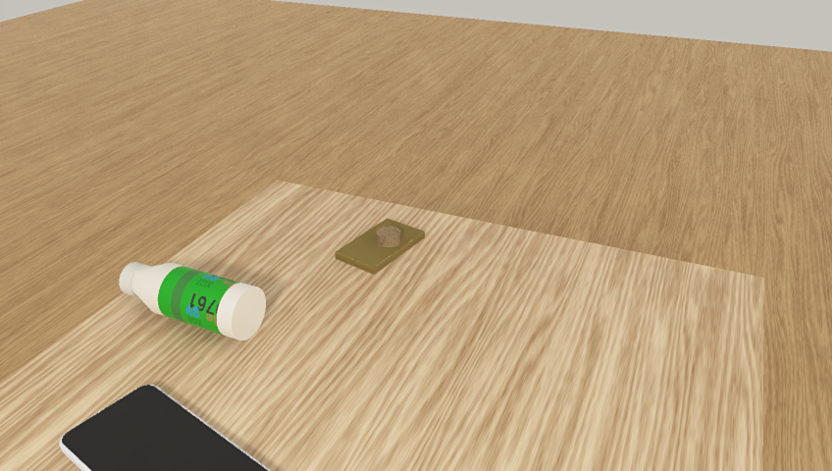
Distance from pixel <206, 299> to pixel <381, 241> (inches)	7.6
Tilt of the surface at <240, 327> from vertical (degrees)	0
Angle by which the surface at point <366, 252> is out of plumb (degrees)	90
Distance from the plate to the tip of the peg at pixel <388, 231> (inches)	0.4
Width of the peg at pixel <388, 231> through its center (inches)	1.0
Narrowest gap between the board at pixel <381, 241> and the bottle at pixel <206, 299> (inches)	4.4
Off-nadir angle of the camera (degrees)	59
